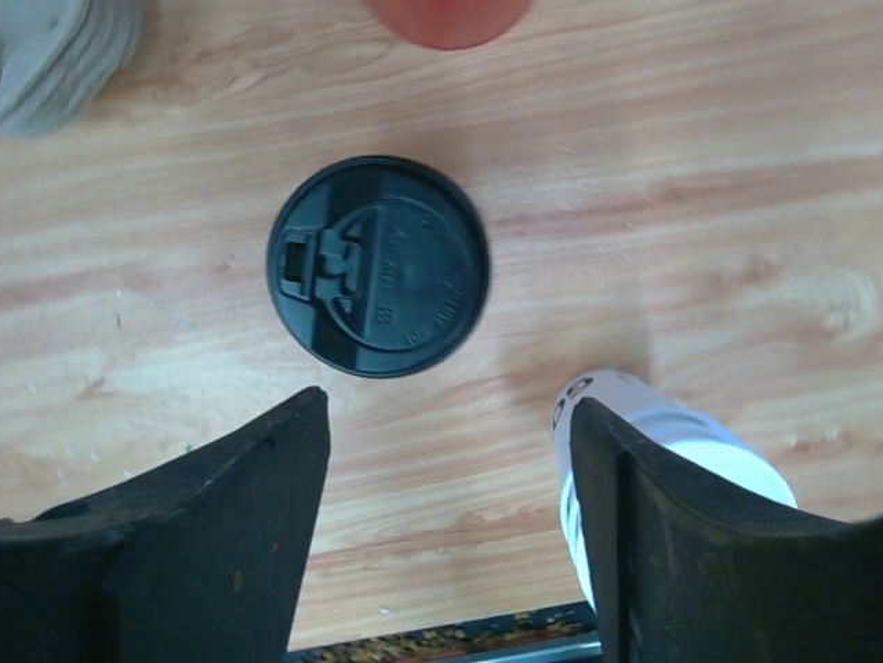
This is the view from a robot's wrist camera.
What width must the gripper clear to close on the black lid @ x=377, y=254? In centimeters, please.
Probably around 8.4 cm.
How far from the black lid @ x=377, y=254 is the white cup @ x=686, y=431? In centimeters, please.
Close to 14.0 cm.
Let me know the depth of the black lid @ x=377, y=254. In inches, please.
8.9 in from the camera.
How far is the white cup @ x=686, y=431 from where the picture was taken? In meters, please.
The white cup @ x=686, y=431 sits about 0.235 m away.
